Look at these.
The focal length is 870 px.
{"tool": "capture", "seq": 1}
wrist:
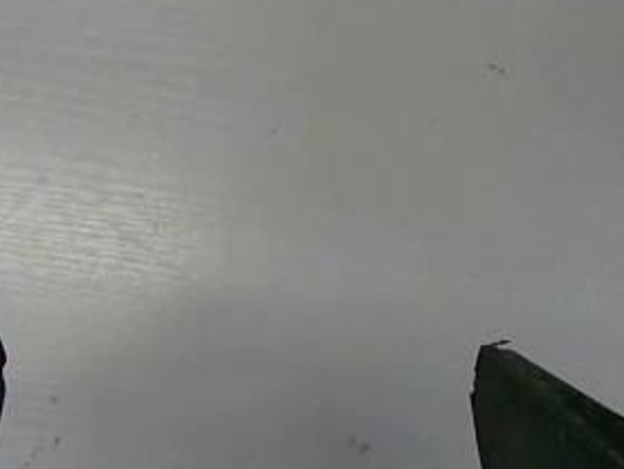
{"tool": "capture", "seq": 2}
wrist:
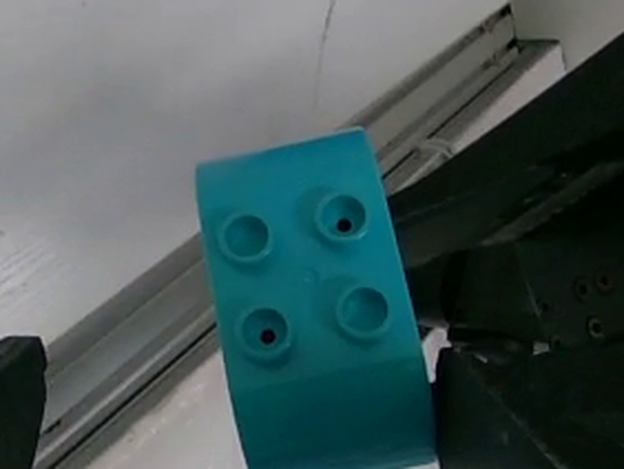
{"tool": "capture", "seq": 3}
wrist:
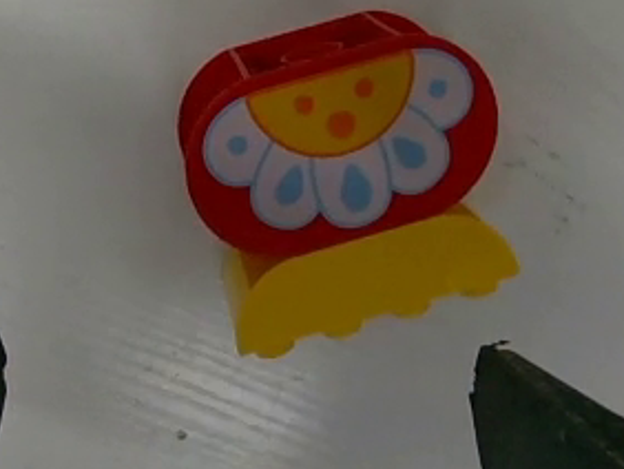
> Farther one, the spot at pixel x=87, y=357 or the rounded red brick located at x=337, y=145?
The spot at pixel x=87, y=357 is further away.
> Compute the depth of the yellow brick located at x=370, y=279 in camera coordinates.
It's roughly 0.184 m from the lens.
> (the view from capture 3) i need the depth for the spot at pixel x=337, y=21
Estimated at 0.193 m.
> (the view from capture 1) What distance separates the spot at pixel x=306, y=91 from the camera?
Its depth is about 0.344 m.
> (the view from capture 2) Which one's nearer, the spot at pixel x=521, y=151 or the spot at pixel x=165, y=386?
The spot at pixel x=521, y=151 is closer to the camera.
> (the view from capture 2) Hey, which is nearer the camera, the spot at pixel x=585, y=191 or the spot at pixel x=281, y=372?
The spot at pixel x=281, y=372 sits closer.
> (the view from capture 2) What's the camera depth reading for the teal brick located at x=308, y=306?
Approximately 0.140 m.
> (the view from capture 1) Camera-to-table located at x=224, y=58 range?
Looks like 0.340 m.
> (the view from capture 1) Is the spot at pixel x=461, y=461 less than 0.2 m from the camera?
no
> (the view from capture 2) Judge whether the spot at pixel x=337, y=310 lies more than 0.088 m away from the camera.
yes
